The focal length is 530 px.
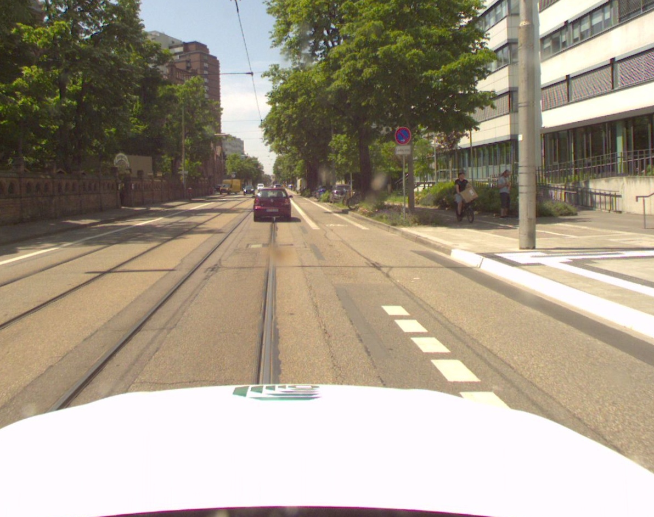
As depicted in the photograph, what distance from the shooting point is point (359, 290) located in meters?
7.89

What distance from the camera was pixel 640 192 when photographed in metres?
19.7

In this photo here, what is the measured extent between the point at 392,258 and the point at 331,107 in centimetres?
1848

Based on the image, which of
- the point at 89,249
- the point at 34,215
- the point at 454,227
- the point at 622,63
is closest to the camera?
the point at 89,249

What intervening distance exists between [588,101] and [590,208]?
10261mm

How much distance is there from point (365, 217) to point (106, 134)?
25.4m

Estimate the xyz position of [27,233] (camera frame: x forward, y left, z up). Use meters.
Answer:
(18.21, 10.89, 0.86)

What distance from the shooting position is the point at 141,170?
139ft

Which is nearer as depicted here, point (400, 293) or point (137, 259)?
point (400, 293)

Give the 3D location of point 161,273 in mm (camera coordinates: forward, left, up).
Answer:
(9234, 2965, -257)

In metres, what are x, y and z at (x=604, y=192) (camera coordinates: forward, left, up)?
(21.75, -10.52, 2.62)

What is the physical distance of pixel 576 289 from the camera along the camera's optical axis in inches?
298

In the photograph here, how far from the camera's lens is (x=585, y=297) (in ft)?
23.8

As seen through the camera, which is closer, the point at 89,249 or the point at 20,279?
the point at 20,279

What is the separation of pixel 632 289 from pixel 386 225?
1232cm

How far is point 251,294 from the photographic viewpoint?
7392mm

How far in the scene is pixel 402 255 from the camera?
11.9 meters

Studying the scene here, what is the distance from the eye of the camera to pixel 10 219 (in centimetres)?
2087

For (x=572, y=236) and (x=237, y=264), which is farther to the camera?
(x=572, y=236)

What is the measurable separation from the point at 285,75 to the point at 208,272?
2347 cm

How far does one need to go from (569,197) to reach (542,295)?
18158 mm

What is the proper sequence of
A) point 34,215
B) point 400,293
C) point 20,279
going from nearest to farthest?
point 400,293 < point 20,279 < point 34,215

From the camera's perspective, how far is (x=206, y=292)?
301 inches
